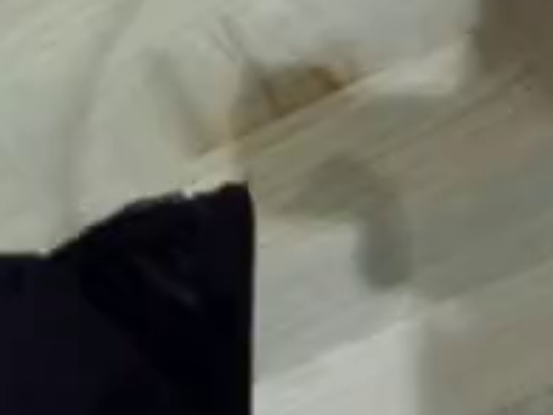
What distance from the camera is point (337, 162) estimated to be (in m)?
0.397

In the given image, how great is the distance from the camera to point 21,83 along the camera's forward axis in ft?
1.335

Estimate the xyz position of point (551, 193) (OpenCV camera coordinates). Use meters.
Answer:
(0.103, -0.006, 0.389)

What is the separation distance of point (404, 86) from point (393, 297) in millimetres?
82

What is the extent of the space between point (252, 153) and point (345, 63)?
50 millimetres

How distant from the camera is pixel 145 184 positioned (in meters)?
0.408

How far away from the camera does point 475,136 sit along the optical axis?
388mm

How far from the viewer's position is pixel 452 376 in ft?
1.333

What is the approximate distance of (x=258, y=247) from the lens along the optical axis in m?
0.405

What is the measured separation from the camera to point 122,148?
406 millimetres

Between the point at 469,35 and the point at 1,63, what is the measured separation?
0.184 meters

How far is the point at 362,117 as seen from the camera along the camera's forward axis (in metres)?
0.392

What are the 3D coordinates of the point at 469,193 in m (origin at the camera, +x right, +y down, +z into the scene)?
(0.073, -0.006, 0.393)

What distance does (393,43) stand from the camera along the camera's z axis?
386mm

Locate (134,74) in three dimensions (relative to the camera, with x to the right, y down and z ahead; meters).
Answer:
(-0.056, -0.052, 0.401)
